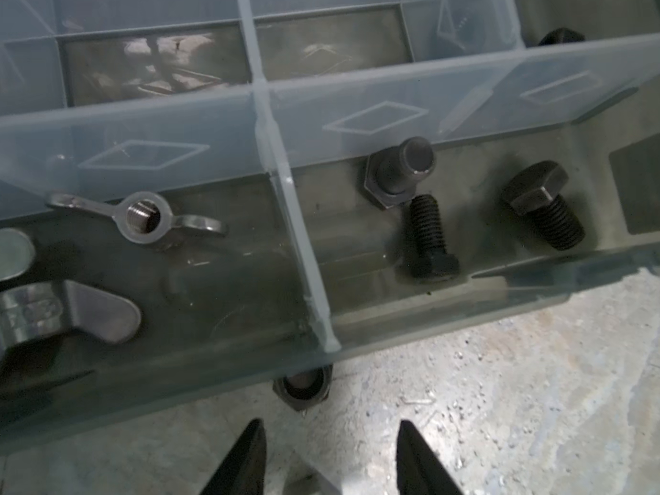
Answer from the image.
Q1. For this image, determine the depth of pixel <158, 6>.
A1. 5.2 in

Q2. What's the camera's distance to pixel <392, 21>?
A2. 5.8 in

Q3. What's the camera depth reading for pixel <403, 176>?
A3. 4.3 in

Q4. Find the depth of pixel <374, 258>.
A4. 5.3 in

